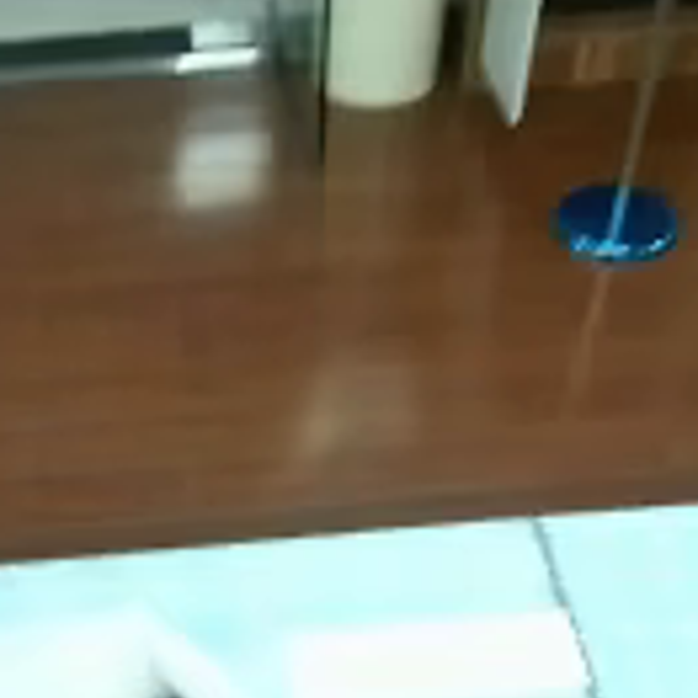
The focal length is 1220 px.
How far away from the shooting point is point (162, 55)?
138.4 centimetres

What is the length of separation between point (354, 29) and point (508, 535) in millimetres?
616

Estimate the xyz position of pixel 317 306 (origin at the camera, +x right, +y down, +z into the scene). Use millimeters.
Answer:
(-28, -36, 1063)

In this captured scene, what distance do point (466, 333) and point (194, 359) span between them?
0.228 m

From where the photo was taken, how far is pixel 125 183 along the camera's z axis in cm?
119.6

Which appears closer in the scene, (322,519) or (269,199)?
(322,519)

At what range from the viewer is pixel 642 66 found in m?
1.372

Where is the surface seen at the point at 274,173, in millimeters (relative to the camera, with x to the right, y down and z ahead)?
(-74, -171, 1220)

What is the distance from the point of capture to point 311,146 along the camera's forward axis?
4.129 feet

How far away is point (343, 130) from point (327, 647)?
643 millimetres

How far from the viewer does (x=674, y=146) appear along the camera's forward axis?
1.272 meters

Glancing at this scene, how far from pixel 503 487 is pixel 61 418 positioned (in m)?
0.342

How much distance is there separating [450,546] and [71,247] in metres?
0.469

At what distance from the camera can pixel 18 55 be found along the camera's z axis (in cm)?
138.0

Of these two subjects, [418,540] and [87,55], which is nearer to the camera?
[418,540]

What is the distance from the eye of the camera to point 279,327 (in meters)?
1.039

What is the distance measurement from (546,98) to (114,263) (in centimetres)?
50.9

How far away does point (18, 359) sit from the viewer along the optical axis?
0.992 metres

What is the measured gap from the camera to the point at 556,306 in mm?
1077

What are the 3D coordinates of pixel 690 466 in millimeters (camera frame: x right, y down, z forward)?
(250, 88, 936)

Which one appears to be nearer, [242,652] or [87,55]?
[242,652]
